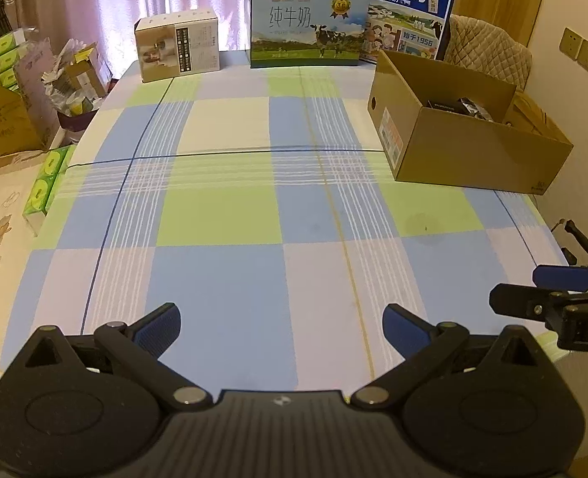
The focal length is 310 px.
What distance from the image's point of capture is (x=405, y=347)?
4.58 inches

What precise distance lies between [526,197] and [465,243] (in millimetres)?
224

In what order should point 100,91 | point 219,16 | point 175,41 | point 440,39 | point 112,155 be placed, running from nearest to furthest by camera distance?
point 112,155, point 175,41, point 440,39, point 100,91, point 219,16

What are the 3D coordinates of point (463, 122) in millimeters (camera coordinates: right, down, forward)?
(224, -150, 346)

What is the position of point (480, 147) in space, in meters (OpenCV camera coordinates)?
(0.268, -0.129, 0.376)

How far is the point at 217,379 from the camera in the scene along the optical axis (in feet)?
0.836

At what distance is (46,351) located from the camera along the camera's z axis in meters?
0.069

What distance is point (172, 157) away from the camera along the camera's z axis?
0.435 metres

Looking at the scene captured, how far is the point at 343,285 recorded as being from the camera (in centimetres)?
32.6

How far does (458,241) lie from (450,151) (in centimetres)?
12.5

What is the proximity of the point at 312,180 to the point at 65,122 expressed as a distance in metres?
1.097

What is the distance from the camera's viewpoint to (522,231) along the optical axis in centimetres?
39.8

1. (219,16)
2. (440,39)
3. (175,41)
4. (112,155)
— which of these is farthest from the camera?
(219,16)

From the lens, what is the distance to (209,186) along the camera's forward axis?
40.3 cm

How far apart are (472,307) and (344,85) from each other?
520 millimetres

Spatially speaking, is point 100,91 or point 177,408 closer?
point 177,408

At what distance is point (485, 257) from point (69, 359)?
1.432 feet

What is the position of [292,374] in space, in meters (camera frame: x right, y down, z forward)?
(0.000, 0.123, 0.265)

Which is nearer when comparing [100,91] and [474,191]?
[474,191]

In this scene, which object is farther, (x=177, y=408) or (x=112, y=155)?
(x=112, y=155)

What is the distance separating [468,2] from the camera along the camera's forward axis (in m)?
0.608

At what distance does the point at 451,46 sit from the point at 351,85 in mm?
388

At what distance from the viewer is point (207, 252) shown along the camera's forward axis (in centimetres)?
33.7
